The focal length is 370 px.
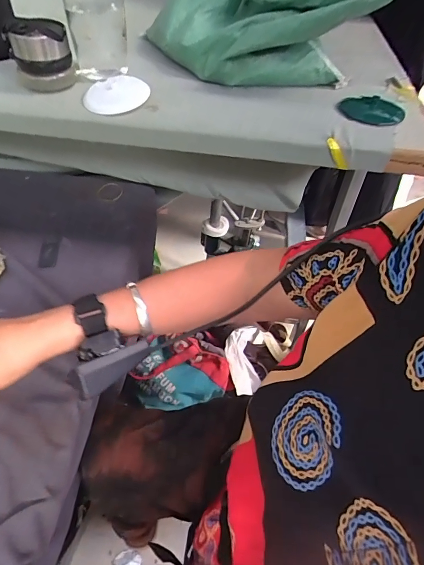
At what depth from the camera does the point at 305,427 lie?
0.876 feet

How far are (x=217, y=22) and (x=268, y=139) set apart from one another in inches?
8.68

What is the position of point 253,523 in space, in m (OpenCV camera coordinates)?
(0.032, 0.184, 0.279)

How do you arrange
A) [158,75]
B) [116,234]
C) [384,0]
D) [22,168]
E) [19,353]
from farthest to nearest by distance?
[22,168] > [116,234] > [158,75] > [384,0] > [19,353]

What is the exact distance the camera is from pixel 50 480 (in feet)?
1.11

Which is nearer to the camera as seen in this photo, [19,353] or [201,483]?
[19,353]

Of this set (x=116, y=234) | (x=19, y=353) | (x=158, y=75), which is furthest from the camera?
(x=116, y=234)

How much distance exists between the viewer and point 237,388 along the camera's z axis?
2.669 feet

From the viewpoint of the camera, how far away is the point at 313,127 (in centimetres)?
44.3

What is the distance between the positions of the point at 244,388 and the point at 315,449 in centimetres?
57.9

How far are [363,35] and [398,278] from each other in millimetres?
500

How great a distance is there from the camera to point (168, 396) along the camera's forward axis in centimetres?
78.0

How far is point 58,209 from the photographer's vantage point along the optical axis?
583 mm

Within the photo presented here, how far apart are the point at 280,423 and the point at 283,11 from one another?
444mm

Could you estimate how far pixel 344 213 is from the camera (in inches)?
24.93

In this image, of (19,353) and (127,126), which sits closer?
(19,353)

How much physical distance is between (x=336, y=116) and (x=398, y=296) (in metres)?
0.28

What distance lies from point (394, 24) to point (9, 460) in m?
0.90

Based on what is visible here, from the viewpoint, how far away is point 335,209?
0.65 m

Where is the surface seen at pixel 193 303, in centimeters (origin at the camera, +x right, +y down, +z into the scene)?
(-1.8, 2.1, 36.3)

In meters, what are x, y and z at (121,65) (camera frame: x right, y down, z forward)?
(-0.122, -0.293, 0.494)

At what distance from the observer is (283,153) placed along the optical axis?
1.310ft
